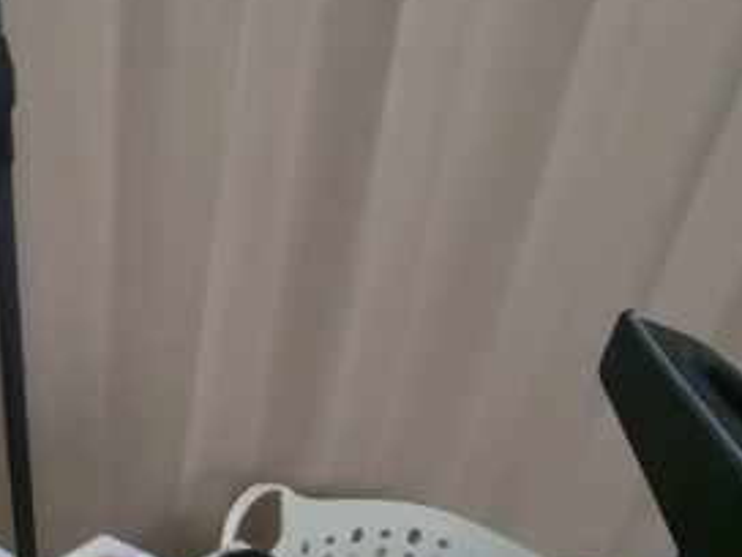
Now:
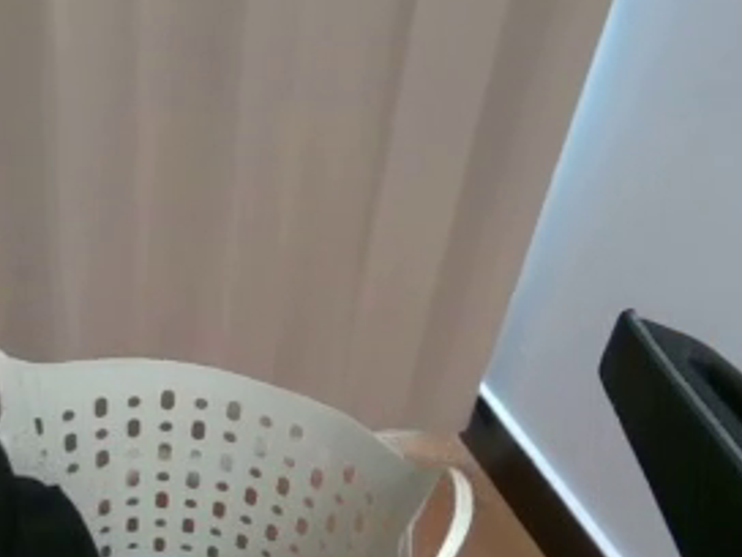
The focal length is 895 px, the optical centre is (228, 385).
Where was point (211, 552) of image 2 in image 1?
out of view
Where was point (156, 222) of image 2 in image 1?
[417, 373]
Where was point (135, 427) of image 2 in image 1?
[381, 554]
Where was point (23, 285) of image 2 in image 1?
[294, 412]
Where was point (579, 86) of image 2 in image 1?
out of view
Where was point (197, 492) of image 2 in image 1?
out of view
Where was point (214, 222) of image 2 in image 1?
[466, 376]
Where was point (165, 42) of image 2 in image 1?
[454, 237]
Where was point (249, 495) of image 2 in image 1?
out of view
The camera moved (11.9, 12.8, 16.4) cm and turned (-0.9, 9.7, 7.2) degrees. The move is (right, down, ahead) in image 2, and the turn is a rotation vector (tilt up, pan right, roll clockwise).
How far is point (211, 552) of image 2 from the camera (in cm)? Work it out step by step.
In image 1: out of view, so can't triangulate
Depth by eye ~ 101.3 cm
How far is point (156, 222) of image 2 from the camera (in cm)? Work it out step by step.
In image 1: (417, 373)
Lens distortion: small
With the camera's turn undone = (417, 373) rotated by (0.9, -9.7, -7.2) degrees = (259, 346)
Parallax in y = 346 - 222 = 124 px
Pixels from centre = 346 - 385 = -39 px
Depth = (focal length * move down - pixels from centre * move ahead) / parallax = (895 * 12.8 - (-39) * 16.4) / 124 = (11456 - (-639.6)) / 124 = 12095.6 / 124 = 97.5 cm
